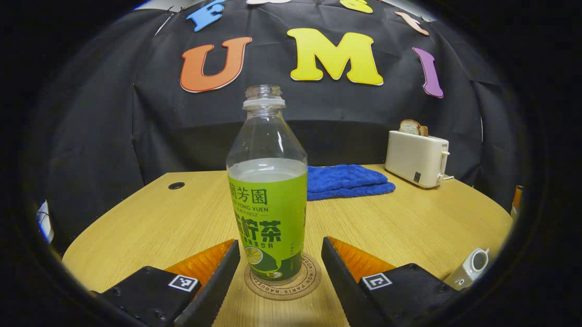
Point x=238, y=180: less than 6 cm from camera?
No.
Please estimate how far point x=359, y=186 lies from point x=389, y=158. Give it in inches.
Straight line: 8.5 in.
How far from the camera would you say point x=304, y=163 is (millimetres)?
Roughly 110 mm.
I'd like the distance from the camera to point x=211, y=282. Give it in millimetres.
It's 64 mm away.
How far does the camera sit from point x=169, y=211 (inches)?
Roughly 10.0 in from the viewpoint.
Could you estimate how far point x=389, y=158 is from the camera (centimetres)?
Roughly 47.0 cm from the viewpoint.
